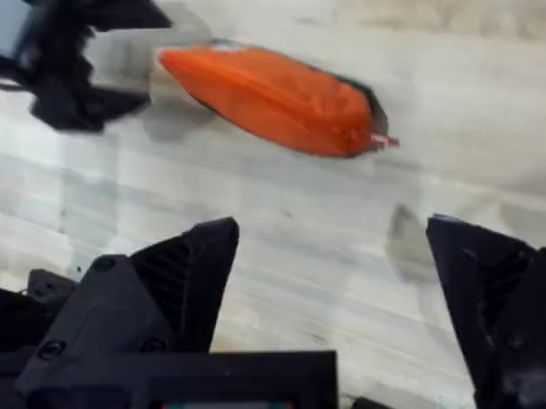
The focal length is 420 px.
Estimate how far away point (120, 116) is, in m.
0.452
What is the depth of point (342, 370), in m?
0.452
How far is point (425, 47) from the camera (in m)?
0.414
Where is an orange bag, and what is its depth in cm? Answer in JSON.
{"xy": [298, 107], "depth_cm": 36.7}
